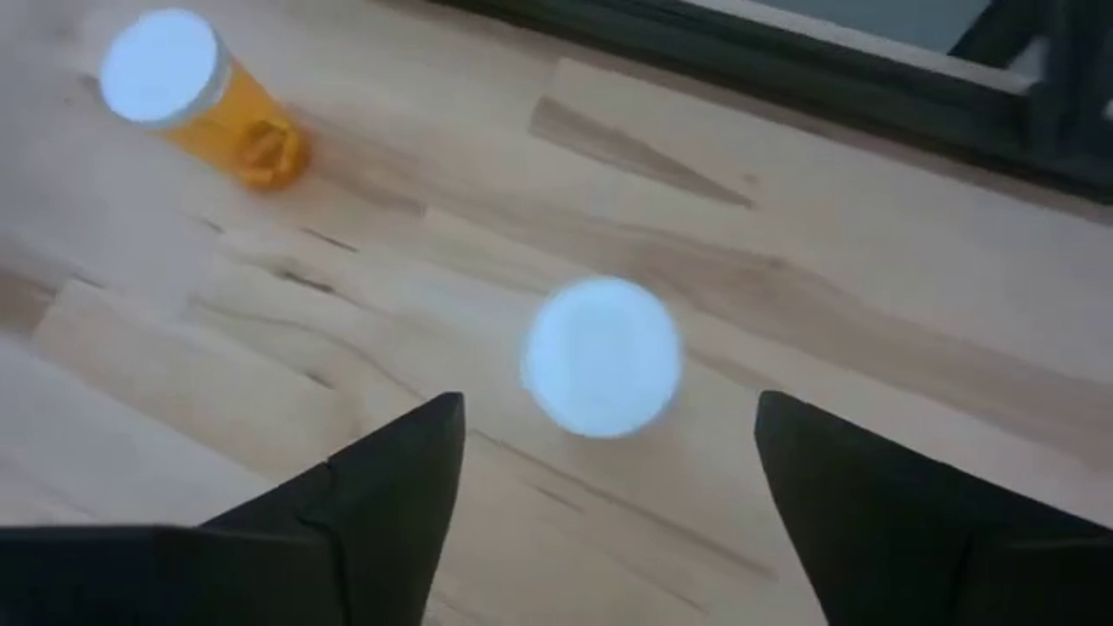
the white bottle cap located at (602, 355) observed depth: 16.1 cm
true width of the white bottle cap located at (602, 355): 4.6 cm
